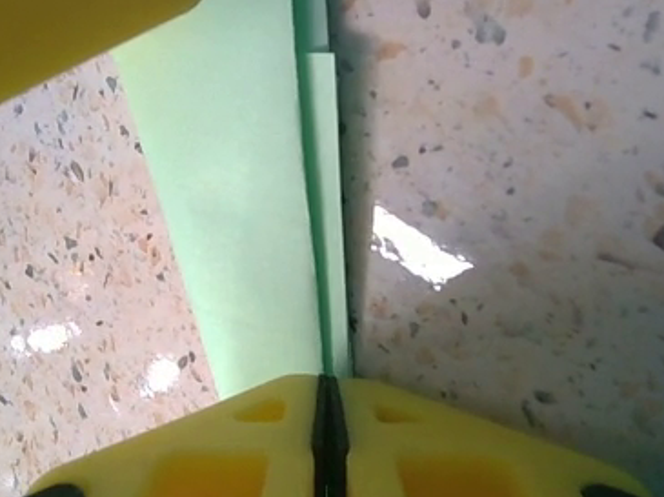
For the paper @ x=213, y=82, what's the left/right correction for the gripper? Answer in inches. left 0.6 in
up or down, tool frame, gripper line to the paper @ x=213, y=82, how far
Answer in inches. up 1.4 in
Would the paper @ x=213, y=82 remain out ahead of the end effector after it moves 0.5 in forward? yes
